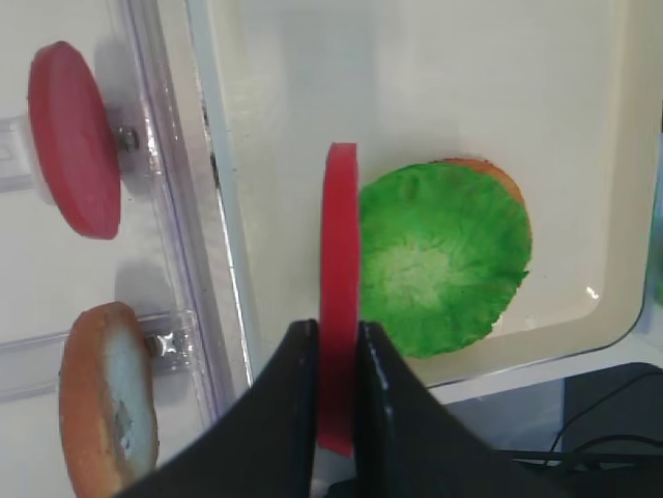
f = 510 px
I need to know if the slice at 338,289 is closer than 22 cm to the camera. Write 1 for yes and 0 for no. 1
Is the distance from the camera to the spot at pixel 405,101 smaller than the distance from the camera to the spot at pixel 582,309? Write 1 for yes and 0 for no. 1
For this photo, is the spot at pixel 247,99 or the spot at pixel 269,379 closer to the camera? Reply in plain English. The spot at pixel 269,379 is in front.
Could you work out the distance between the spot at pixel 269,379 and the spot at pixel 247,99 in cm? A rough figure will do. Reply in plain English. Roughly 20 cm in a straight line.
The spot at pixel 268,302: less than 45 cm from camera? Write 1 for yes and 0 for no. 1
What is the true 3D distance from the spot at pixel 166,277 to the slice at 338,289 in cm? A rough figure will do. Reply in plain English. roughly 20 cm
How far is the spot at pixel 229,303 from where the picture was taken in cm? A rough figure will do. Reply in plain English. It's roughly 29 cm from the lens.
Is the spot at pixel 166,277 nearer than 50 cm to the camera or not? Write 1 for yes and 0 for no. 1
